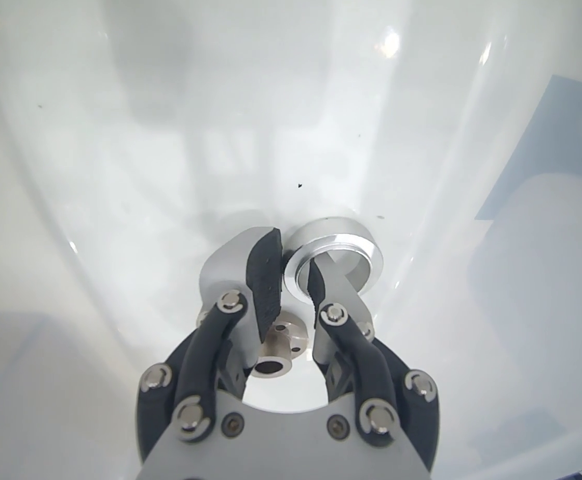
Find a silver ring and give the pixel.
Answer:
[361,245]

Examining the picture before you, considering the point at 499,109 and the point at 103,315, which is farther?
the point at 103,315

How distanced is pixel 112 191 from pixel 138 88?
0.140ft

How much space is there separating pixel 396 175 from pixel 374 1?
0.060 meters

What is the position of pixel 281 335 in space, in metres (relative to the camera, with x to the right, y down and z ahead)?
(-0.006, 0.059, 0.150)

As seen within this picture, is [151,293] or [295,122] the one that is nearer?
[295,122]

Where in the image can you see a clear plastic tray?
(116, 131)

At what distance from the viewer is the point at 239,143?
0.311ft

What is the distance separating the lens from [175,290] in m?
0.137

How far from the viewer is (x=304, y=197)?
0.362ft

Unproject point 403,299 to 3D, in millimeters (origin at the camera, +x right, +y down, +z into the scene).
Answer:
(73, 39, 160)

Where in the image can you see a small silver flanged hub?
[278, 347]

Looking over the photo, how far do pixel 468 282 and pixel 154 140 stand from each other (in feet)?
0.616

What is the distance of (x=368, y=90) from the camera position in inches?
3.49

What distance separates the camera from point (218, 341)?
7.6 centimetres

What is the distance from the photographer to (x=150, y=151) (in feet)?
0.306

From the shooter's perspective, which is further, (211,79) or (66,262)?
(66,262)

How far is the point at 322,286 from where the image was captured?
0.103 meters

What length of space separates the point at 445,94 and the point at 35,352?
242mm

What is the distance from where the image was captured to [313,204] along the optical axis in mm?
113
